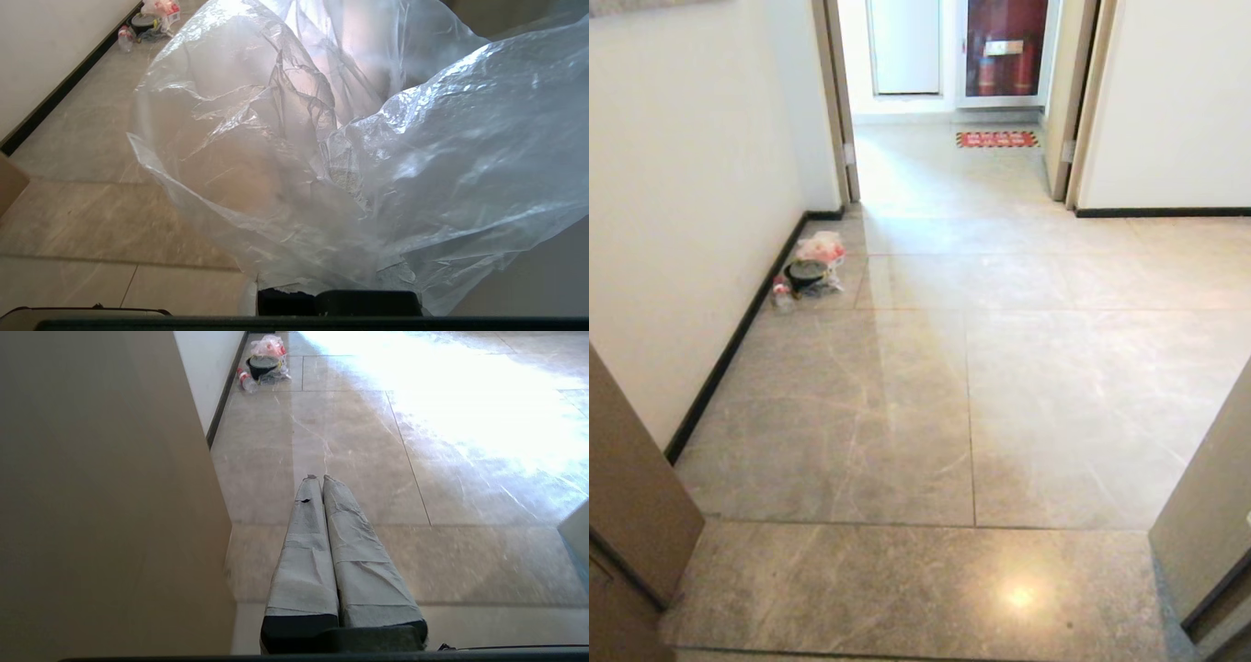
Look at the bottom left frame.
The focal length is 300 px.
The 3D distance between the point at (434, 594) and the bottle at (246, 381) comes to 121.8 cm.
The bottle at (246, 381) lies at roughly 144.5 cm from the camera.
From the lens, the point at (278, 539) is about 88.3 cm away.
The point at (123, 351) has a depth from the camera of 29.7 cm.
